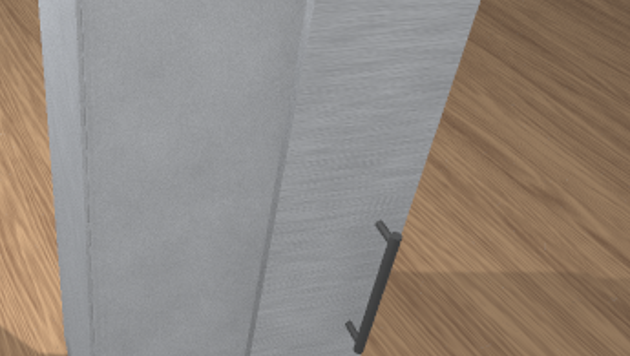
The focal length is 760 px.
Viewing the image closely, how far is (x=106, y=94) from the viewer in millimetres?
548

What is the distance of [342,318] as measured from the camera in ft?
2.662

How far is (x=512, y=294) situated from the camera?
1334mm

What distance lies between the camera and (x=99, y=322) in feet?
2.253
